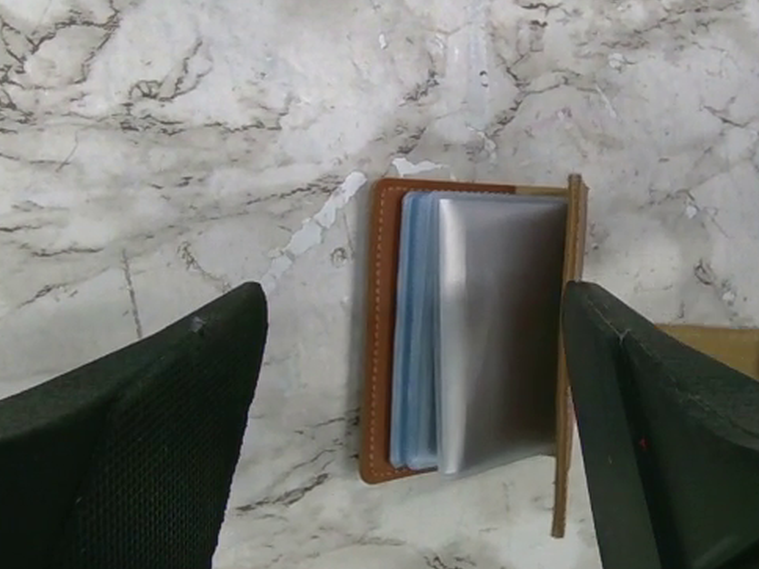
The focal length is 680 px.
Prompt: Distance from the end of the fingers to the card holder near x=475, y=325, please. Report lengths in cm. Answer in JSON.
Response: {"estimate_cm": 7.4}

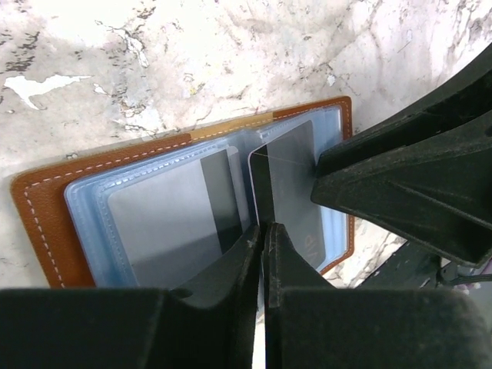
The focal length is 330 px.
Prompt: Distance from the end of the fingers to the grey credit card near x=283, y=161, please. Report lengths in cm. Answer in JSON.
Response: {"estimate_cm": 3.3}

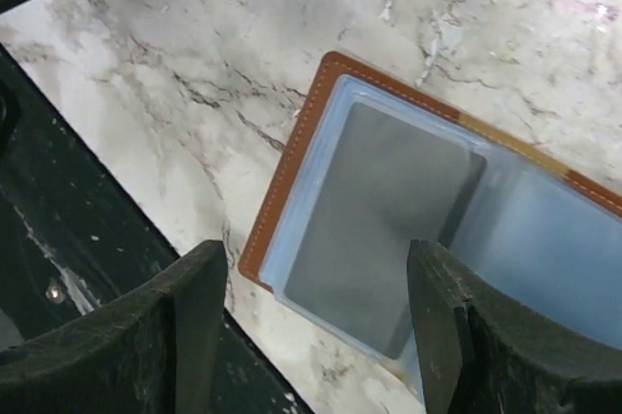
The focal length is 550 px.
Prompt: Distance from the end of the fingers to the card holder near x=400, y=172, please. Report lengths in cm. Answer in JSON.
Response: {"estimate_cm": 6.2}

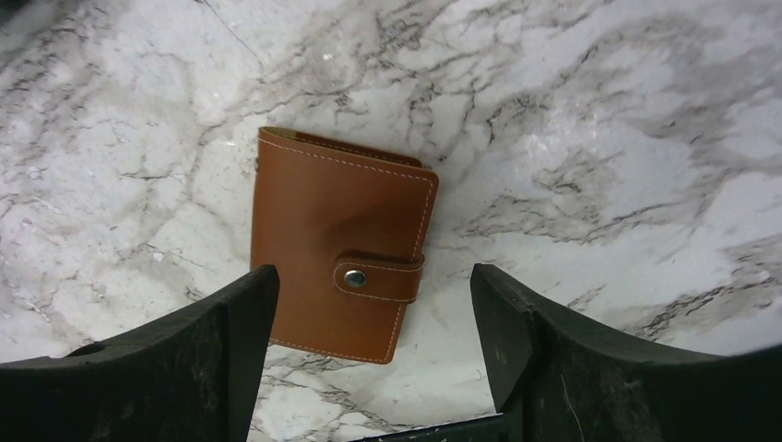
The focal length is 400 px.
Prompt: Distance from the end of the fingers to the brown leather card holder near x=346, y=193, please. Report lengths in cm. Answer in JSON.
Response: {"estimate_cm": 3.8}

